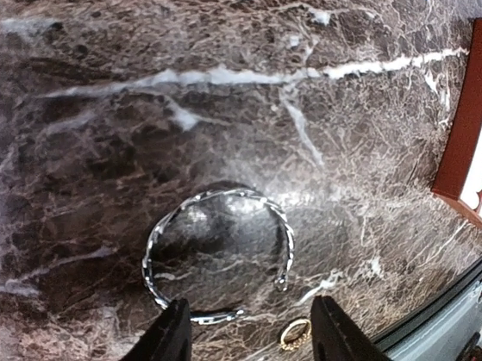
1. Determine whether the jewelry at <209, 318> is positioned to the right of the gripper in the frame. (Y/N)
N
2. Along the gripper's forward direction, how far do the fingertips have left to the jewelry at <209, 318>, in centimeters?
1.6 cm ahead.
